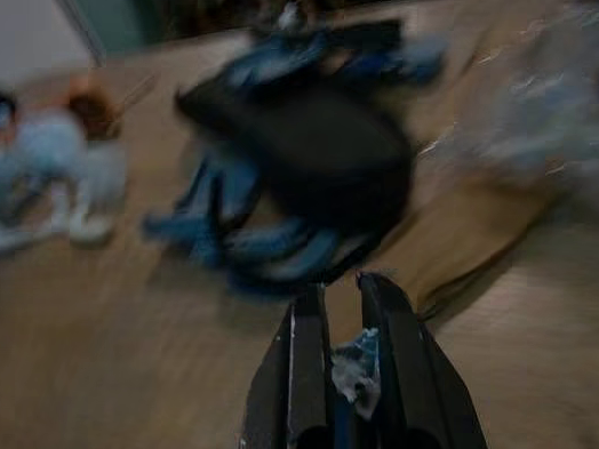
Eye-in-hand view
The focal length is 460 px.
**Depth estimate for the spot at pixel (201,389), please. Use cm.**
18.9 cm

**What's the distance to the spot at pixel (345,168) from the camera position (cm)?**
19.5 cm

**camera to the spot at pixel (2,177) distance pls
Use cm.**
38.4 cm

